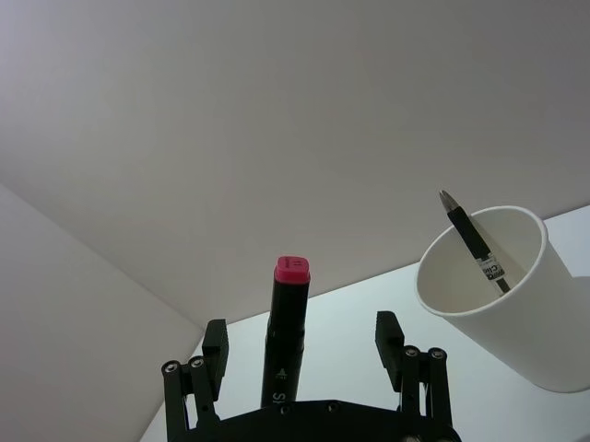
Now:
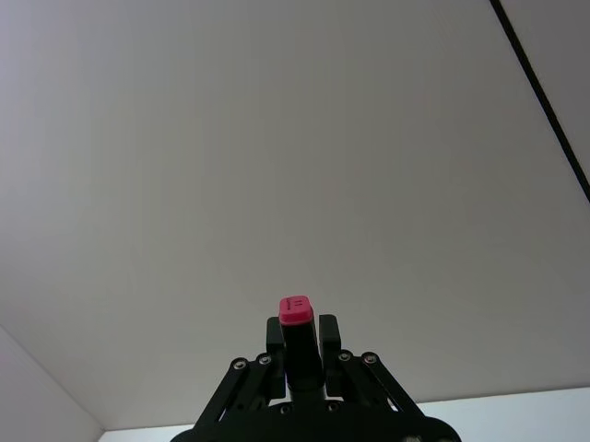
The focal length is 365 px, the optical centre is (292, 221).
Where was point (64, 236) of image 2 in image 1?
[132, 146]
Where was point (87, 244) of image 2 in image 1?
[154, 149]
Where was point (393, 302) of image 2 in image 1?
[470, 124]
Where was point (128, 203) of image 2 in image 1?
[185, 90]
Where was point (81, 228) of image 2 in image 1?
[146, 133]
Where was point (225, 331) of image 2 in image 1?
[300, 205]
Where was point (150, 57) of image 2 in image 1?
out of view
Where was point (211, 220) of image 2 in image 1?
[270, 84]
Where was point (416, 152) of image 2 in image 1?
out of view
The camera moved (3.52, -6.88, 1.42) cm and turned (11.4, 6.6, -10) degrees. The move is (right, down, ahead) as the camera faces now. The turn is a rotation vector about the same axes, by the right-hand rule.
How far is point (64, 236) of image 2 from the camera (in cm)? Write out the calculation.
Match in image 1: (132, 146)
Lens distortion: small
With the camera's turn undone = (132, 146) rotated by (-11.4, -6.6, 10) degrees = (95, 186)
Parallax in y = 186 - 236 = -50 px
Pixels from centre = 186 - 221 = -35 px
Depth = (focal length * move down - pixels from centre * move ahead) / parallax = (365 * (-6.88) - (-35) * 1.42) / (-50) = (-2511.2 - (-49.7)) / (-50) = -2461.5 / (-50) = 49.2 cm
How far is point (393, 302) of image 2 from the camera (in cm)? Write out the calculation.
Match in image 1: (470, 124)
Lens distortion: small
With the camera's turn undone = (470, 124) rotated by (-11.4, -6.6, 10) degrees = (424, 228)
Parallax in y = 228 - 302 = -74 px
Pixels from centre = 228 - 221 = 7 px
Depth = (focal length * move down - pixels from centre * move ahead) / parallax = (365 * (-6.88) - 7 * 1.42) / (-74) = (-2511.2 - 9.94) / (-74) = -2521.14 / (-74) = 34.1 cm
